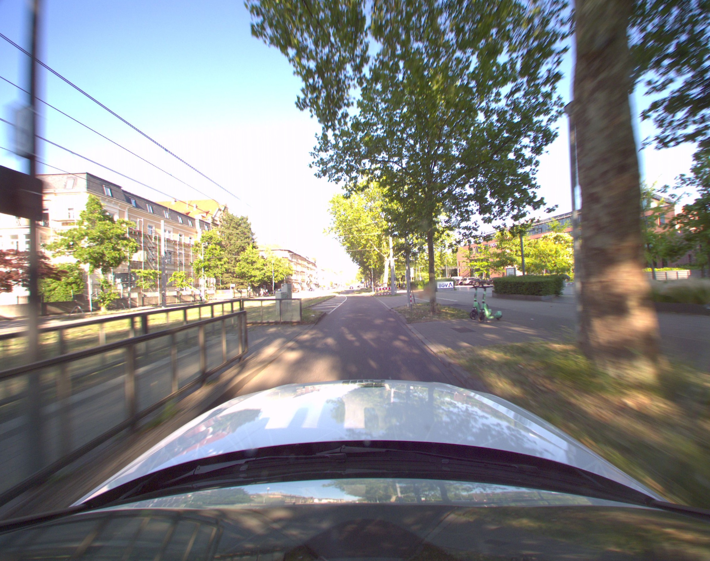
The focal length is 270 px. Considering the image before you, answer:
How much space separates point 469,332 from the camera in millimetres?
7109

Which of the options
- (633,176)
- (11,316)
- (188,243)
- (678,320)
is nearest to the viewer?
(633,176)

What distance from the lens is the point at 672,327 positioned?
6.10m

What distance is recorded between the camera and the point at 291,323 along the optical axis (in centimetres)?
971

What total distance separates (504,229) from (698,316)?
6013mm

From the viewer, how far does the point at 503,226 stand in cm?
1140

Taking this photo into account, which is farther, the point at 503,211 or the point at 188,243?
the point at 188,243

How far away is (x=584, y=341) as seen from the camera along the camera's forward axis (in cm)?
329

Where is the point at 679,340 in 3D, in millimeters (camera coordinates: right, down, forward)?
(6137, 1159, 5097)

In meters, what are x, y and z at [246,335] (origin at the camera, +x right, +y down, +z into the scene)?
(-2.31, 1.13, 5.38)

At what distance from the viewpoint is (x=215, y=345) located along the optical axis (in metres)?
4.18

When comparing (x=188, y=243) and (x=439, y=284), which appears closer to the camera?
(x=439, y=284)

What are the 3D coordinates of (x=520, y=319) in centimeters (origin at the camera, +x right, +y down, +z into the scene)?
(515, 129, 850)

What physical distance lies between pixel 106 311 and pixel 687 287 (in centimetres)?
3730

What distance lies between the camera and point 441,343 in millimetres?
6262

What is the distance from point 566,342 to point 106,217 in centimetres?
3438

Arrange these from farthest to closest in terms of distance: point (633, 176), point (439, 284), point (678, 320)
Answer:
point (439, 284), point (678, 320), point (633, 176)

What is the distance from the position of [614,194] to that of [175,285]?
176 feet

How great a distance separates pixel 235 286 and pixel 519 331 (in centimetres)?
6645

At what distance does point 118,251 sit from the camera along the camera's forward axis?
80.1ft

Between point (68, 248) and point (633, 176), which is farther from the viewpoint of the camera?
point (68, 248)

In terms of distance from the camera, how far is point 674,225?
13.4m

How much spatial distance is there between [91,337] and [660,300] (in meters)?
19.1
